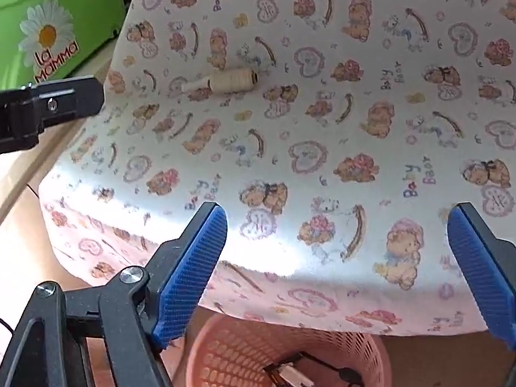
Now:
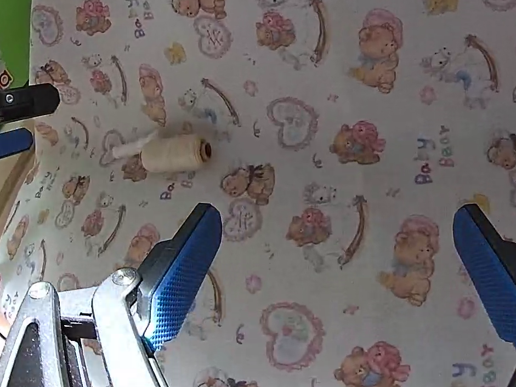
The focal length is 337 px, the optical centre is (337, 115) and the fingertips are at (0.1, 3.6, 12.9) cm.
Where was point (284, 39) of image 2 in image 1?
[309, 11]
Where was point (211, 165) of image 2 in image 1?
[256, 88]
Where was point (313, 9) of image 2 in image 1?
out of view
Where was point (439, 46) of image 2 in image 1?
[391, 14]
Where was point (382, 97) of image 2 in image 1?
[361, 45]
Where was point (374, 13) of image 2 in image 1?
out of view
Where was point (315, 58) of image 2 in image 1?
[324, 22]
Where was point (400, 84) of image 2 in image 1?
[371, 36]
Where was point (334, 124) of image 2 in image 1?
[334, 62]
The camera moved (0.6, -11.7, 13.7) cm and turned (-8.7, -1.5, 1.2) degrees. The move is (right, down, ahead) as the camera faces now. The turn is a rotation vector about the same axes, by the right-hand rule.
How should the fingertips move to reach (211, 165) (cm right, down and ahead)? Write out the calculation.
In image 1: (256, 88)
Lens distortion: small
Corrected for the turn = (256, 88) rotated by (8.7, 1.5, -1.2) degrees = (262, 37)
Disparity in y = 37 - 165 = -128 px
Pixels from centre = 37 - 115 = -78 px
Depth = (focal length * move down - pixels from centre * move ahead) / disparity = (337 * (-11.7) - (-78) * 13.7) / (-128) = (-3942.9 - (-1068.6)) / (-128) = -2874.3 / (-128) = 22.5 cm
Right of the camera ≈ -8.9 cm
Down from the camera ≈ 3.5 cm
From the fingertips = (right, down, depth) - fingertips = (-8.9, 3.5, 22.5) - (0.1, 3.6, 12.9) = (-9.0, -0.1, 9.6) cm
Is that point where the fingertips would close? no
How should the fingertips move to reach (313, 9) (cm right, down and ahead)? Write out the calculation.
In image 1: out of view, so can't triangulate
Estimated depth ≈ 17.1 cm
Right of the camera ≈ -1.3 cm
Down from the camera ≈ -5.6 cm
From the fingertips = (right, down, depth) - fingertips = (-1.3, -5.6, 17.1) - (0.1, 3.6, 12.9) = (-1.4, -9.2, 4.2) cm
Is that point where the fingertips would close? no
